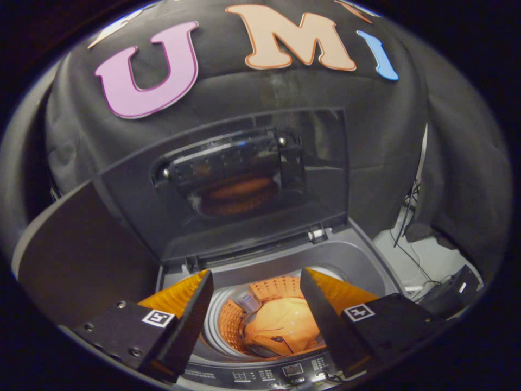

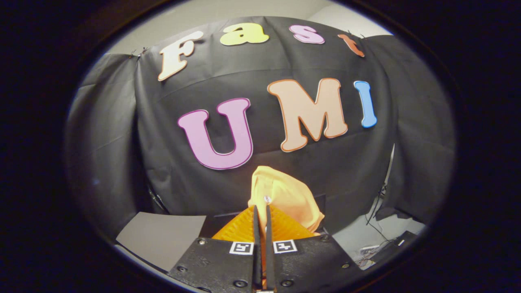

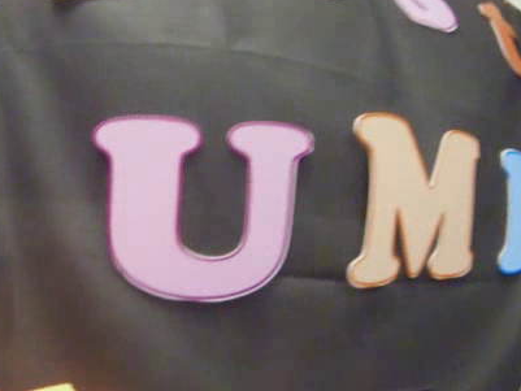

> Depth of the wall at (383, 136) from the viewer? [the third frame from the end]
It's 17.8 in away.
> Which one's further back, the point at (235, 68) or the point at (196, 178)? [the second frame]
Probably the point at (196, 178).
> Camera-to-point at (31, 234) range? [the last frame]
21.0 in.
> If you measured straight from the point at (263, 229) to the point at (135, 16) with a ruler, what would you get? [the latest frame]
I get 16.2 in.
